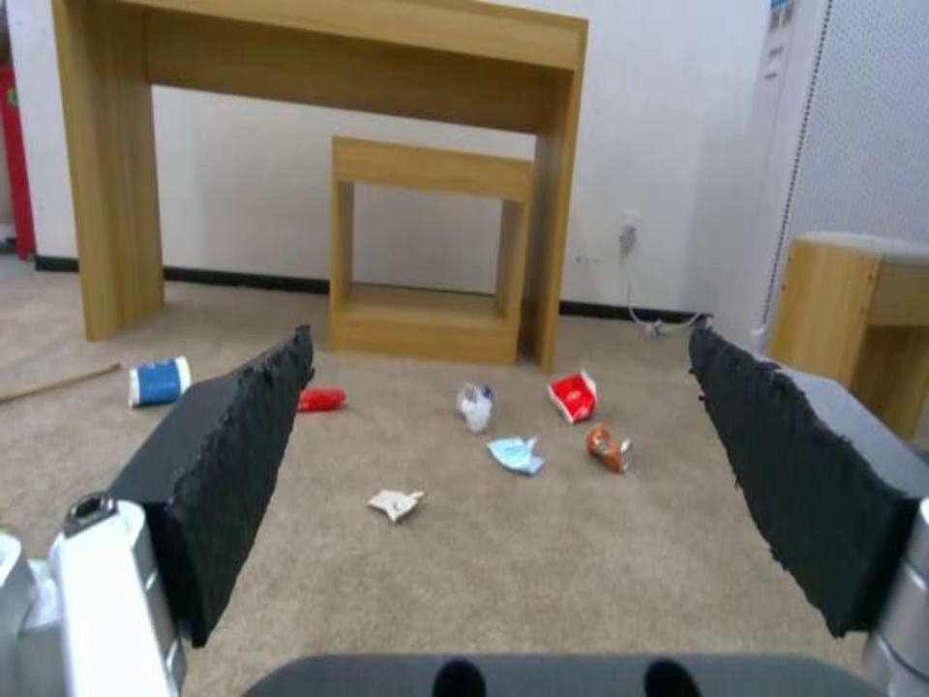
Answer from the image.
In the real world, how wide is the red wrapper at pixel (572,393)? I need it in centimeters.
About 11 centimeters.
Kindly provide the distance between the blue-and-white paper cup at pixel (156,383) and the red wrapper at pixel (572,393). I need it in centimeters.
About 98 centimeters.
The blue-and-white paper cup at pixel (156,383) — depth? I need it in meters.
About 1.01 meters.
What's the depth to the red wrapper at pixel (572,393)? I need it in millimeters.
About 1216 millimeters.
